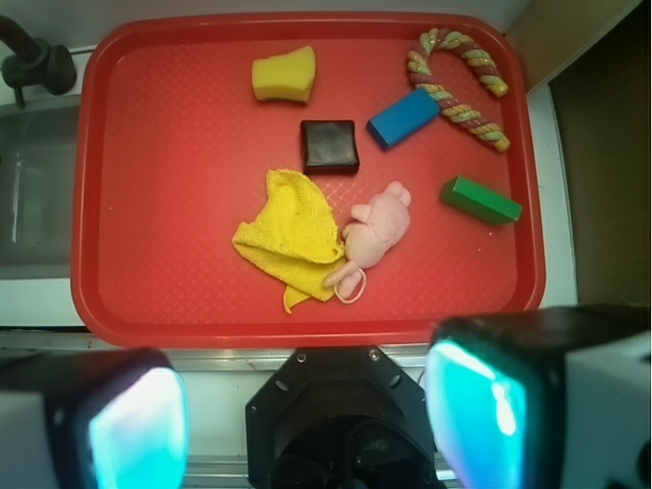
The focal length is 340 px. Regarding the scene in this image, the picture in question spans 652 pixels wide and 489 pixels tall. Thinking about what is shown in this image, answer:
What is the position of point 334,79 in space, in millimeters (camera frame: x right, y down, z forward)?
(23, -159, 311)

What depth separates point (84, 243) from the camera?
0.926ft

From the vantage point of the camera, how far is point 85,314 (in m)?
0.276

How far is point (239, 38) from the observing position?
1.016 feet

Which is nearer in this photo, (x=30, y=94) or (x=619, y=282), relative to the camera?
(x=619, y=282)

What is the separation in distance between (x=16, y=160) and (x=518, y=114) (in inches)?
18.83

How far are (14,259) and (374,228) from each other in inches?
12.94

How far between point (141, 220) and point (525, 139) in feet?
1.169

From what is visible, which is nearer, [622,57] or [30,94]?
[622,57]

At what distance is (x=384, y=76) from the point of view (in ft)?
1.025

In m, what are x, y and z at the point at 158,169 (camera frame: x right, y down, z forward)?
(-0.137, -0.072, 0.300)

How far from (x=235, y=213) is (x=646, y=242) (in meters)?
0.334

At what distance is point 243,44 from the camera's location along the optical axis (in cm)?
31.2

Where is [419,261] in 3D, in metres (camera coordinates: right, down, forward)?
(0.098, 0.011, 0.300)

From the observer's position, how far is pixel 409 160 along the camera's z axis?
306 mm

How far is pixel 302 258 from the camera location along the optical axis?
0.274 m

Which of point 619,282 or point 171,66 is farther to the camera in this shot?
point 171,66

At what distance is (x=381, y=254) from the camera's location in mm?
276

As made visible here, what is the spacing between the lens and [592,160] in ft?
0.920

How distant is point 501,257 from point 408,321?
0.106 m

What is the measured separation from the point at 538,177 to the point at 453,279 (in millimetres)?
133
